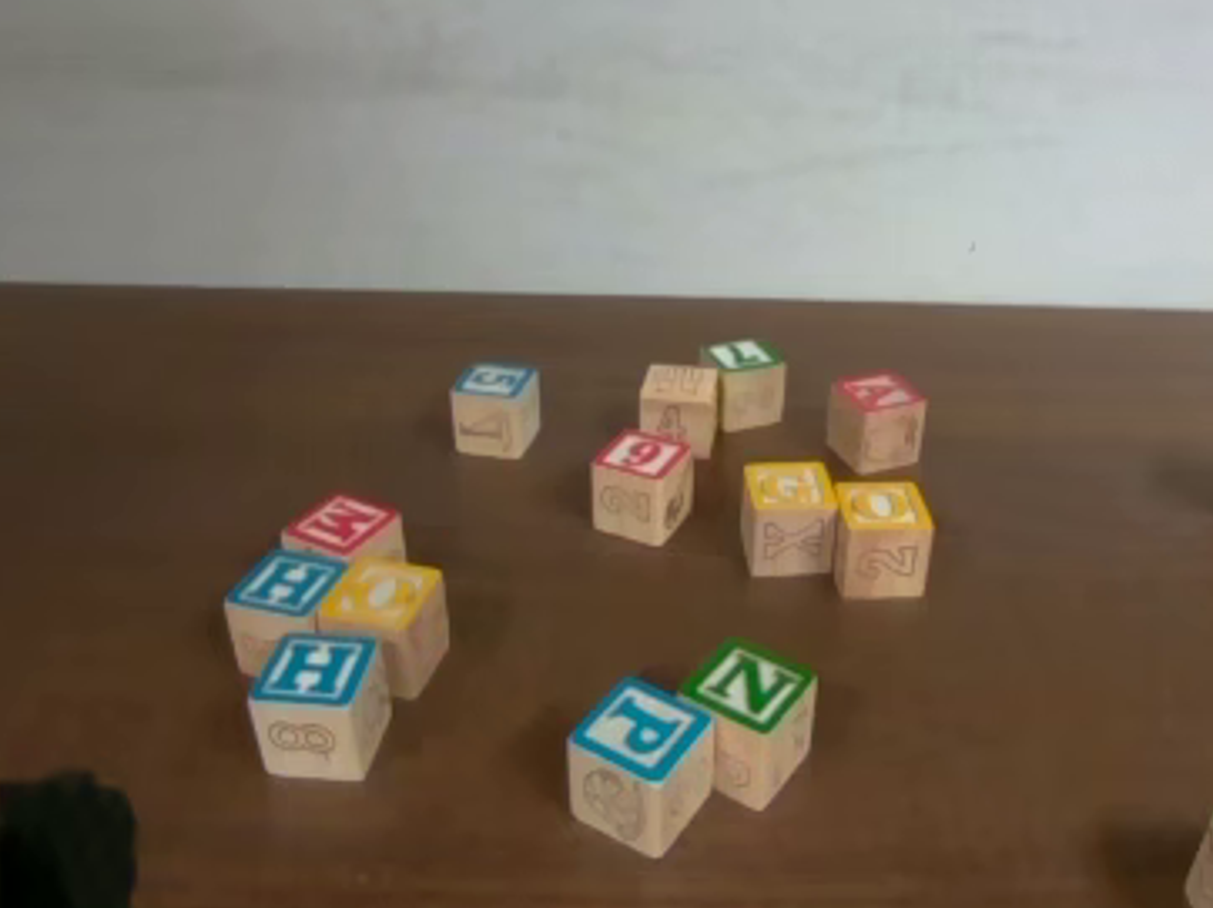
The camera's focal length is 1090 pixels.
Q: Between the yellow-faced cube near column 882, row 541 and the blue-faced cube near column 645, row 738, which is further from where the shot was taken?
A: The yellow-faced cube, it's more distant.
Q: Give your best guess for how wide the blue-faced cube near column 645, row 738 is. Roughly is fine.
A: It's about 4 centimeters across.
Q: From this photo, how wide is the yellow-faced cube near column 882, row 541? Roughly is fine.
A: Best guess: 3 centimeters.
